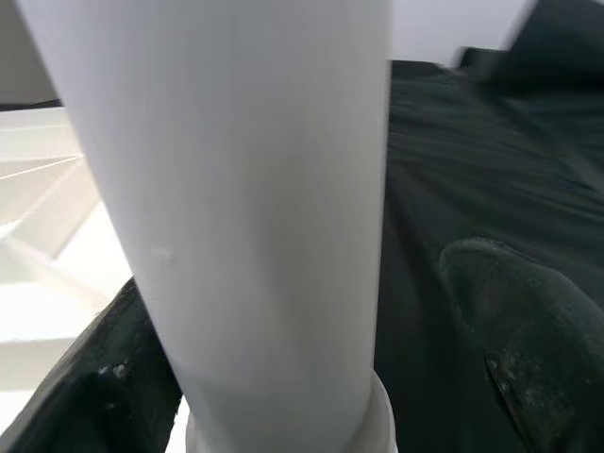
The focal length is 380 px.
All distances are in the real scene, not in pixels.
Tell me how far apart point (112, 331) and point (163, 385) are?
0.041 ft

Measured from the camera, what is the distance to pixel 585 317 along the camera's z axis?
0.195 feet

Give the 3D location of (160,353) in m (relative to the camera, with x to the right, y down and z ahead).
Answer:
(-0.024, 0.022, 0.063)

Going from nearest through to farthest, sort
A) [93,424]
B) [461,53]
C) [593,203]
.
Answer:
[93,424] → [593,203] → [461,53]

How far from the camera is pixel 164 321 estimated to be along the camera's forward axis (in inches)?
2.40

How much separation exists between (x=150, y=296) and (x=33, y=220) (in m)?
0.194

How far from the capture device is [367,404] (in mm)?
76

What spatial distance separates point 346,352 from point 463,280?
0.037 meters

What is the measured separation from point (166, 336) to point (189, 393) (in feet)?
0.039

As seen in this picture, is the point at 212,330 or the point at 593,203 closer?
the point at 212,330

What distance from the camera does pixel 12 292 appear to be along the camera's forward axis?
18.4 centimetres

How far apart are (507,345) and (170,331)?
0.060m

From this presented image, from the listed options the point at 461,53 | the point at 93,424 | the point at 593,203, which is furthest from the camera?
the point at 461,53

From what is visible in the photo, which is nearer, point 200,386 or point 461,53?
point 200,386

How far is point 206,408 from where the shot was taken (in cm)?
6.6

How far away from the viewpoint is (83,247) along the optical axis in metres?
0.208

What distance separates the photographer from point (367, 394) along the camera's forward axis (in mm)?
75

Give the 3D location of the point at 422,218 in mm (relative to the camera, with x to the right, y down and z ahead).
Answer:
(76, -3, 239)

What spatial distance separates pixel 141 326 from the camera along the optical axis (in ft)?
0.203

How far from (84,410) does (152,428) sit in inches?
0.44

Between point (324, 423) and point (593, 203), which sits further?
point (593, 203)

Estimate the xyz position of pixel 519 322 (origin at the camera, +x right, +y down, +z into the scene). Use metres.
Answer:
(0.039, 0.018, 0.067)

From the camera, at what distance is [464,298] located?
86 millimetres
